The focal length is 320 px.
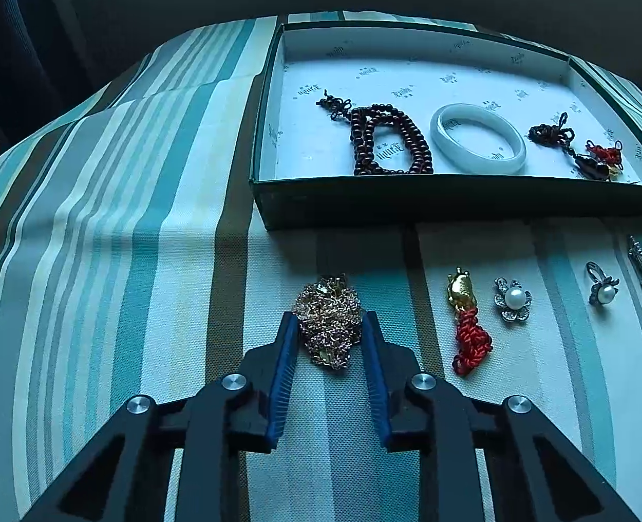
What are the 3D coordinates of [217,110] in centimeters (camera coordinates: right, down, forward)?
(-8.1, -11.5, 21.5)

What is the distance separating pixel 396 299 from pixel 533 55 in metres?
0.326

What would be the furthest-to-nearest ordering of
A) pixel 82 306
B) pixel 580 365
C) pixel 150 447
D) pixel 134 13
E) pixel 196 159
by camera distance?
pixel 134 13 → pixel 196 159 → pixel 82 306 → pixel 580 365 → pixel 150 447

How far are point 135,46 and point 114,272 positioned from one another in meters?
0.742

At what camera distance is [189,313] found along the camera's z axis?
0.446 feet

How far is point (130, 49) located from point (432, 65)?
2.414 ft

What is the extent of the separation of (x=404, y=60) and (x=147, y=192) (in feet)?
0.814

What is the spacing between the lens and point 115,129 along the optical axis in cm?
21.6

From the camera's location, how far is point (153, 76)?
0.995ft

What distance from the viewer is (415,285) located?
139 mm

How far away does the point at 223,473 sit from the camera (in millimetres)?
50

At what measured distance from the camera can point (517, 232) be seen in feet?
0.491

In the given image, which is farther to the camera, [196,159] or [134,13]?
[134,13]

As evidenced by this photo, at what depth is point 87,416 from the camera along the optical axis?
108mm

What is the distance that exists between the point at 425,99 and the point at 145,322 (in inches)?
9.37

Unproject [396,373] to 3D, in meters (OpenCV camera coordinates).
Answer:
(0.022, 0.033, 0.086)

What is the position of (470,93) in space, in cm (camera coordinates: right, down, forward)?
(12.6, -14.0, 21.8)

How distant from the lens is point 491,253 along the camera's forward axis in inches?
5.70

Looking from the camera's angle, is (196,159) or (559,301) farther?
(196,159)

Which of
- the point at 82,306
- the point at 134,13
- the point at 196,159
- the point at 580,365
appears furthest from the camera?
the point at 134,13

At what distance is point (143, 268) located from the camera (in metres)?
0.148

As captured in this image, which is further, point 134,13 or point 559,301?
point 134,13

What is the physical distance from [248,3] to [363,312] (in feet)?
2.299
